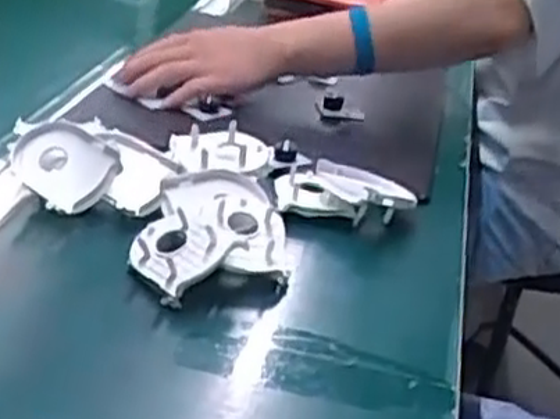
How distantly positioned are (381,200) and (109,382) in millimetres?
290

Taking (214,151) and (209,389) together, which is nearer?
(209,389)

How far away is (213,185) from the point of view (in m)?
0.714

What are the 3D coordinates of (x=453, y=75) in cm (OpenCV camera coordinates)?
(18.4, -14.3, 102.1)

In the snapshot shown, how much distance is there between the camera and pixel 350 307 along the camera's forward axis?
2.182 ft

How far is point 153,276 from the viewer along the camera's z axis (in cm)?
64.0

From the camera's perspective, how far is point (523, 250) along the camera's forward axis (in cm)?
127.9

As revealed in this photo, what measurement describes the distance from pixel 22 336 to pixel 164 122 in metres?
0.381

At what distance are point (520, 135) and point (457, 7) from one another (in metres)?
0.295

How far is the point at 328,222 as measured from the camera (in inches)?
30.44

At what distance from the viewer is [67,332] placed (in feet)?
1.950

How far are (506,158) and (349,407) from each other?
2.354 feet

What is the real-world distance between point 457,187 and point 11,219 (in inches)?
16.43

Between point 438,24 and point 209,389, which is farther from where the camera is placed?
point 438,24

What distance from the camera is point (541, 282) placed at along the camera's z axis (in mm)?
1304

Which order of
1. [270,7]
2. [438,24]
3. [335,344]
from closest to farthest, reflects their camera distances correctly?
[335,344] → [438,24] → [270,7]

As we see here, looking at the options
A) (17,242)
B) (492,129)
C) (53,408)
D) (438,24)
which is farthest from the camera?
(492,129)

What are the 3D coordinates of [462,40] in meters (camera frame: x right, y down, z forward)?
(0.186, -0.173, 0.987)

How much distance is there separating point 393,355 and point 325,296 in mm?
79

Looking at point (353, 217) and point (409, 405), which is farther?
point (353, 217)

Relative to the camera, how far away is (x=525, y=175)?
1202mm

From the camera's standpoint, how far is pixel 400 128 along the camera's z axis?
1001 mm

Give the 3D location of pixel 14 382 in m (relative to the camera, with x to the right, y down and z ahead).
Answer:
(-0.159, 0.104, 0.547)
